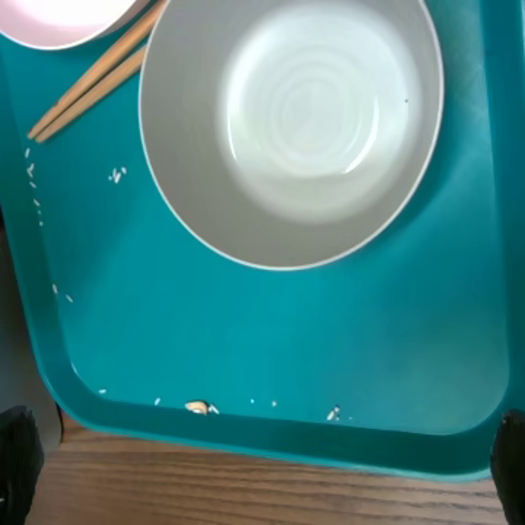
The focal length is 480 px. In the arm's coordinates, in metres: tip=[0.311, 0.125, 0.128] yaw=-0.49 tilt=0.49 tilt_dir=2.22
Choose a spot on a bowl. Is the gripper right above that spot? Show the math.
Bowl: at (292, 86)
Spot straight below the gripper: (394, 278)
Gap right in the picture ≈ -0.050 m
Gap up in the picture ≈ 0.083 m
Picture right, in the arm's axes = (cos(yaw), sin(yaw)) = (cos(-0.49), sin(-0.49)) = (0.882, -0.471)
Picture up, in the arm's axes = (-sin(yaw), cos(yaw)) = (0.471, 0.882)
Move = gap right * picture right + gap up * picture up = -0.050 * (0.882, -0.471) + 0.083 * (0.471, 0.882) = (-0.005, 0.097) m
New position = tip + move = (0.311, 0.125) + (-0.005, 0.097) = (0.306, 0.222) m
Distance to move = sqrt((-0.005)^2 + 0.097^2) = 0.097 m
Lined up (within 0.02 m)? 0.097 >= 0.02, so no
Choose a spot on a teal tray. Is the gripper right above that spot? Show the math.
Teal tray: at (400, 334)
Spot straight below the gripper: (394, 278)
Gap right in the picture ≈ 0.004 m
Gap up in the picture ≈ -0.026 m
Picture right, in the arm's axes = (cos(yaw), sin(yaw)) = (cos(-0.49), sin(-0.49)) = (0.882, -0.471)
Picture up, in the arm's axes = (-sin(yaw), cos(yaw)) = (0.471, 0.882)
Move = gap right * picture right + gap up * picture up = 0.004 * (0.882, -0.471) + (-0.026) * (0.471, 0.882) = (-0.009, -0.025) m
New position = tip + move = (0.311, 0.125) + (-0.009, -0.025) = (0.302, 0.100) m
Distance to move = sqrt((-0.009)^2 + (-0.025)^2) = 0.027 m
Lined up (within 0.02 m)? 0.027 >= 0.02, so no
